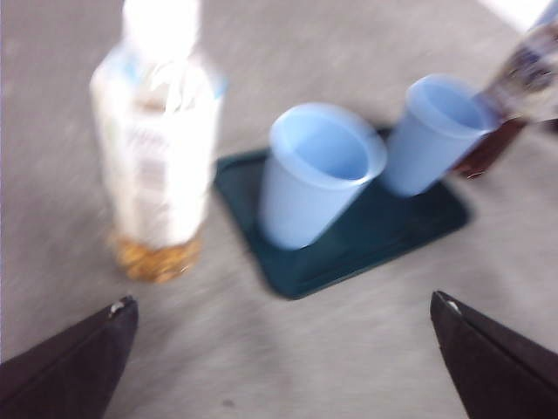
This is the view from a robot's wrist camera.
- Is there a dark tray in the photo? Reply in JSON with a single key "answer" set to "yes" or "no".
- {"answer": "yes"}
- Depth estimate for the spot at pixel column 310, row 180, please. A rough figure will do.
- 27 centimeters.
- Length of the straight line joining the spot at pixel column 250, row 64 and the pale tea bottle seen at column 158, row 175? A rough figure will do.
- 36 centimeters.
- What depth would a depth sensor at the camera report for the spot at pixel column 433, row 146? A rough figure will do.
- 37 centimeters.
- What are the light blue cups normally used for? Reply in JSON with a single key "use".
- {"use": "holding drinks"}
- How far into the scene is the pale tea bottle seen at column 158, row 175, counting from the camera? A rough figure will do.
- 21 centimeters.
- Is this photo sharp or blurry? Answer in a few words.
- Blurry and soft
